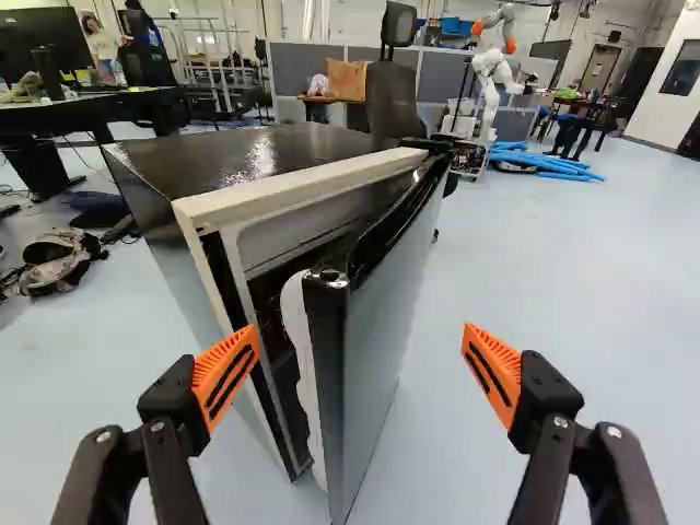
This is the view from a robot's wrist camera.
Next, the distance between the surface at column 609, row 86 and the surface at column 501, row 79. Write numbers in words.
Twenty-four feet.
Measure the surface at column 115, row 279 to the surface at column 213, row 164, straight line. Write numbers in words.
Five feet.
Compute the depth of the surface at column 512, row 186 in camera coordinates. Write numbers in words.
Ten feet.
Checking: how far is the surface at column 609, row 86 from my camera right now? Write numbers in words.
Twenty-two feet.
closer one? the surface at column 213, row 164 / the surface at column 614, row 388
The surface at column 213, row 164.
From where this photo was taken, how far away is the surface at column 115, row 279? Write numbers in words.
Five feet.
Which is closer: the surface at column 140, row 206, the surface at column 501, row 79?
The surface at column 140, row 206.
